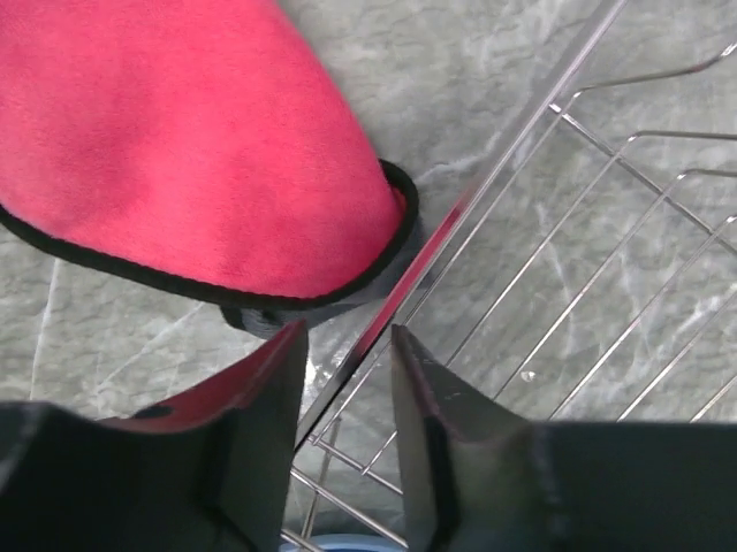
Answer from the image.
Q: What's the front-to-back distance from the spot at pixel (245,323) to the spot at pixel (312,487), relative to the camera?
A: Around 1.7 in
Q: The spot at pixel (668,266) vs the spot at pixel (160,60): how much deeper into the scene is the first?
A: Around 2.2 in
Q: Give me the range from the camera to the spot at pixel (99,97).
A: Around 7.0 in
